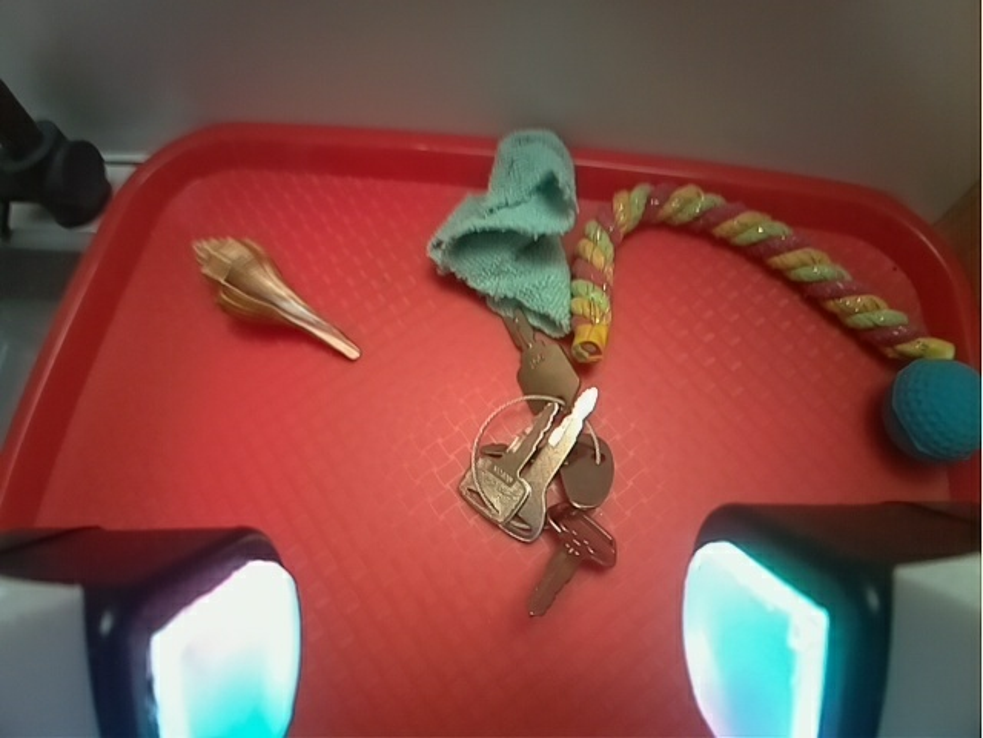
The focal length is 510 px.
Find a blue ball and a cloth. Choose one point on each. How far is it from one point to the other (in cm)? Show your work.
Blue ball: pixel (933, 406), depth ≈ 17.2 cm
Cloth: pixel (515, 231), depth ≈ 20.7 cm
Offset in the image plane ≈ 16.8 cm
Depth offset = 20.7 - 17.2 = 3.5 cm
Straight-line distance = √(offset in the image plane² + depth offset²) = √(16.8² + 3.5²) = 17.2 cm
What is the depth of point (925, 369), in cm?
17.9
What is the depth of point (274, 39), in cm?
21.4
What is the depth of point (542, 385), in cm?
20.3
